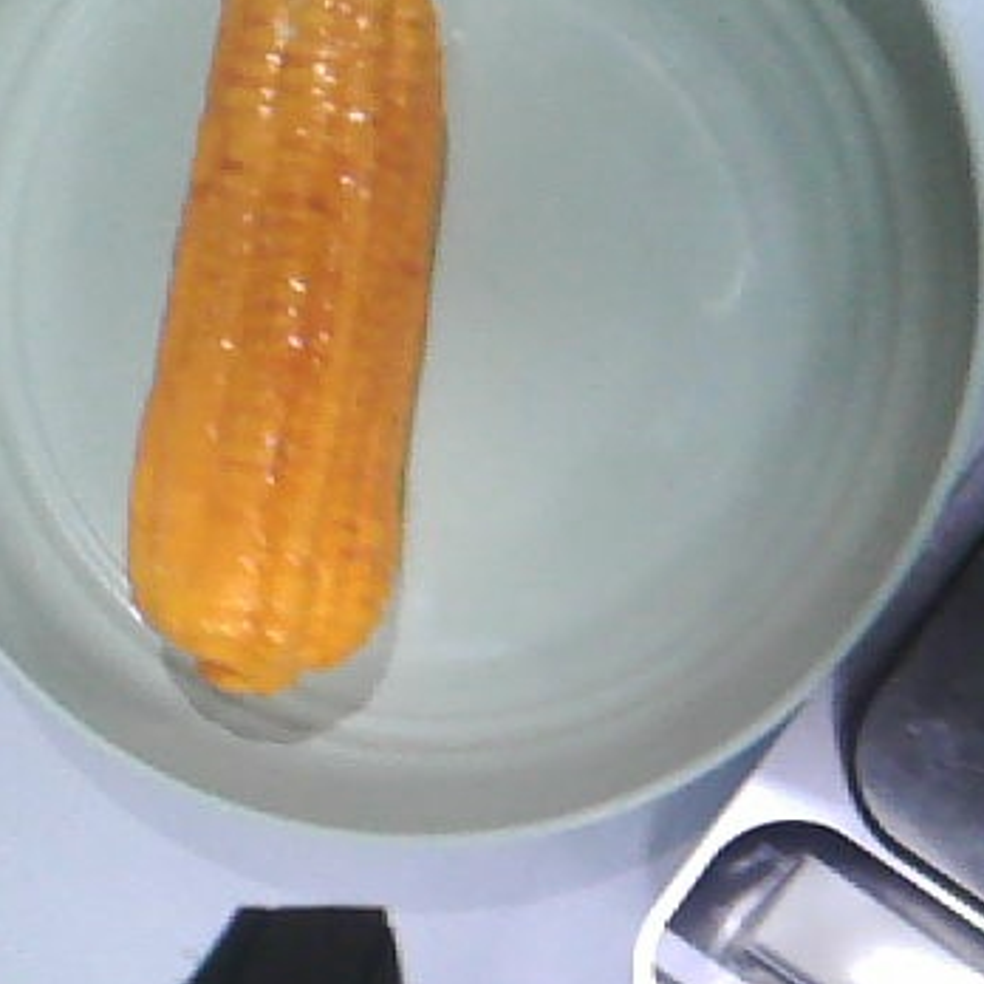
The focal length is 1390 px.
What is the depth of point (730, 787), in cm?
26.8
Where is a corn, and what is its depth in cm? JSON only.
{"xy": [272, 431], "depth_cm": 22.5}
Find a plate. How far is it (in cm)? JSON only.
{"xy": [702, 337], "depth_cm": 25.6}
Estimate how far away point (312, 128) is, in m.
0.218
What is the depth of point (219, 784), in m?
0.248
